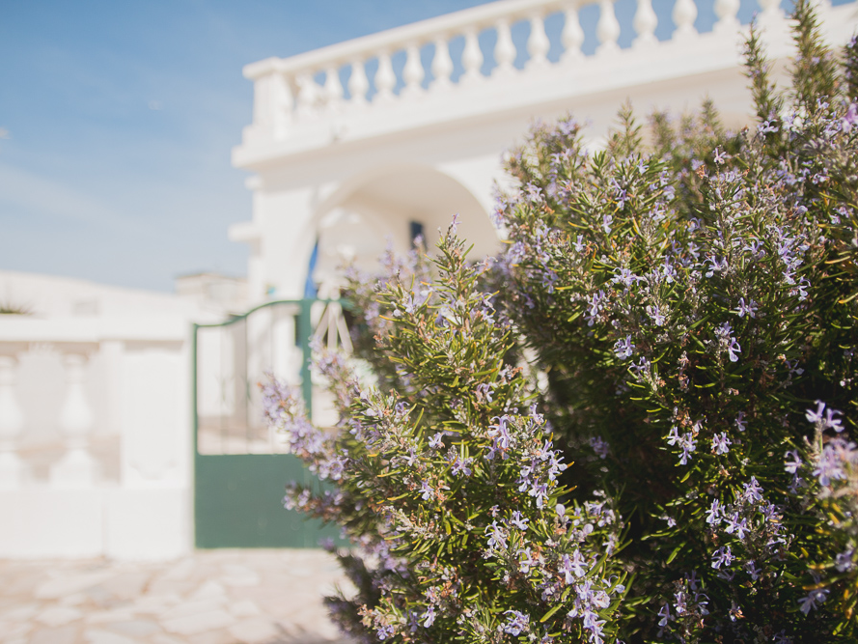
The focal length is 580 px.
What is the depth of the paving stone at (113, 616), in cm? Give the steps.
Endpoints: (83, 618), (136, 610)
Physical size ~ 33.0 cm
Size in the image = sqrt((136 - 83)**2 + (618 - 610)**2) = 54 px
Distance = focal length * physical size / size in the image = 580 * 33.0 / 54 = 354.4 cm
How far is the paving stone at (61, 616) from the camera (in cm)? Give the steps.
Endpoints: (35, 619), (82, 612)
Physical size ~ 29.1 cm
Size in the image = sqrt((82 - 35)**2 + (619 - 612)**2) = 48 px
Distance = focal length * physical size / size in the image = 580 * 29.1 / 48 = 351.6 cm
